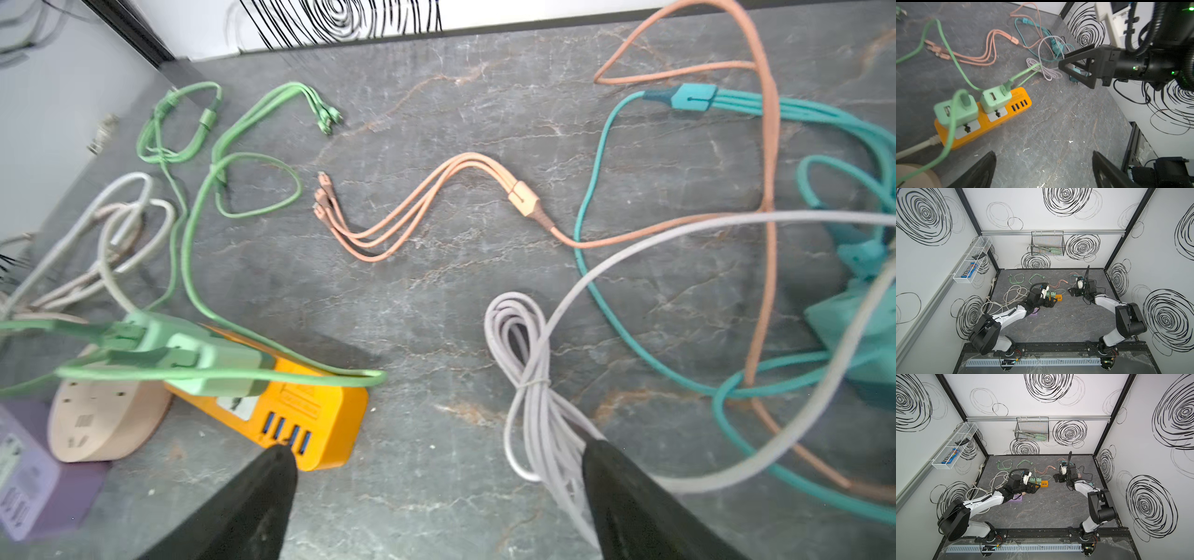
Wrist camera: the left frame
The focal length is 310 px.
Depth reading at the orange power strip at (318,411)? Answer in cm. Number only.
19.0
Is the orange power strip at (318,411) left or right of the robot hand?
left
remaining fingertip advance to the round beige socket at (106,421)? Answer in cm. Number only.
11.0
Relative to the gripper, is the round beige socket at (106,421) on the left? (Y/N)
Y
